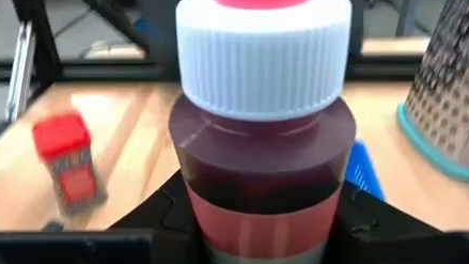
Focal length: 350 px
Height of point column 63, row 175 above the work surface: 5.6 cm
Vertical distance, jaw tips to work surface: 19.4 cm
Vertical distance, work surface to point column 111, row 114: 0.0 cm
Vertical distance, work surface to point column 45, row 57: 4.6 cm
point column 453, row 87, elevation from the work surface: 8.2 cm
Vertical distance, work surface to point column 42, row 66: 3.3 cm
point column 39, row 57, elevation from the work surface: 4.7 cm
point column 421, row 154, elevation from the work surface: 0.0 cm
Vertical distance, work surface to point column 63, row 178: 5.3 cm
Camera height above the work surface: 26.9 cm
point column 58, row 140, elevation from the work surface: 8.4 cm
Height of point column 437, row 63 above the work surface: 9.3 cm
